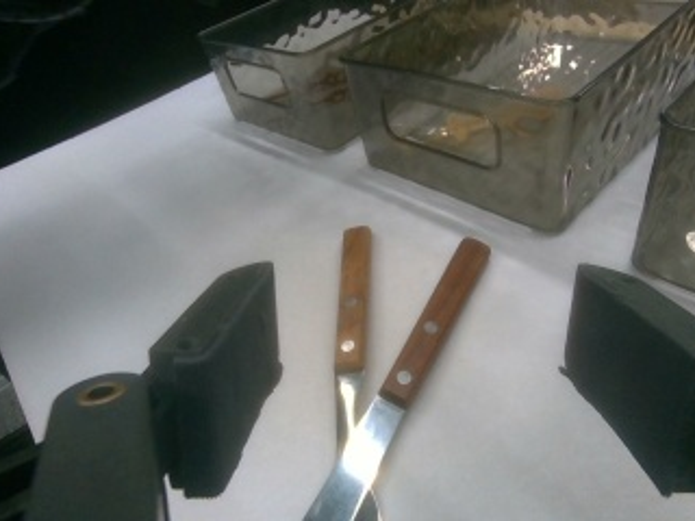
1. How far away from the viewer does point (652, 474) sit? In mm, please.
It's roughly 73 mm from the lens.
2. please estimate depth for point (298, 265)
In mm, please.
I'd estimate 274 mm.
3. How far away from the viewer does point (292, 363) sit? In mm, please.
Somewhere near 224 mm.
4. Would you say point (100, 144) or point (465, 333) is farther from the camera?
Point (100, 144) is more distant.
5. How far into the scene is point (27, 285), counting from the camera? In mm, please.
That's 324 mm.
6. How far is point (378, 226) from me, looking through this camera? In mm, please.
It's about 284 mm away.
